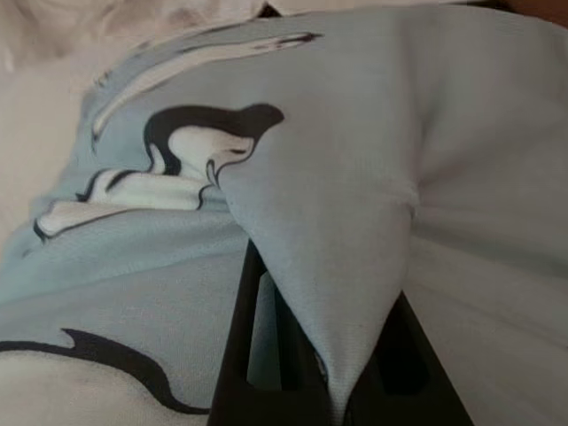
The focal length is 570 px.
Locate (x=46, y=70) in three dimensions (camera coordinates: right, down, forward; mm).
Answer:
(-292, -174, 702)

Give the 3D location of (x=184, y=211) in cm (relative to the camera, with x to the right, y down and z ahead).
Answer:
(-2.5, 0.0, 14.2)

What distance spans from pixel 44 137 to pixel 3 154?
0.04 m

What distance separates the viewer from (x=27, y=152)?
0.59m

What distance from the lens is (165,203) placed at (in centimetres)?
14.8

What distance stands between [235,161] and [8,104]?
0.60 metres

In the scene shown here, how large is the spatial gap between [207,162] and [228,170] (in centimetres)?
1.4

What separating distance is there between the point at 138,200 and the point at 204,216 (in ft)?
0.09

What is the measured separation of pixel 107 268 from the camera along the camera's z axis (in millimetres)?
139

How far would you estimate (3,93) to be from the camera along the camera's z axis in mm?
666

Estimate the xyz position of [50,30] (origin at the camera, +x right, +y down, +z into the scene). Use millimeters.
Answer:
(-402, -312, 985)

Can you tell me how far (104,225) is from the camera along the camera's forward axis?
14.8cm

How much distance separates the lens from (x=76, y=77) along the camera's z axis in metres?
0.68

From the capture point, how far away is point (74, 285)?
0.14 meters

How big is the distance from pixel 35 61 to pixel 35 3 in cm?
20.9

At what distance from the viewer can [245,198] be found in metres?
0.12

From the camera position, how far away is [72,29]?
3.358ft
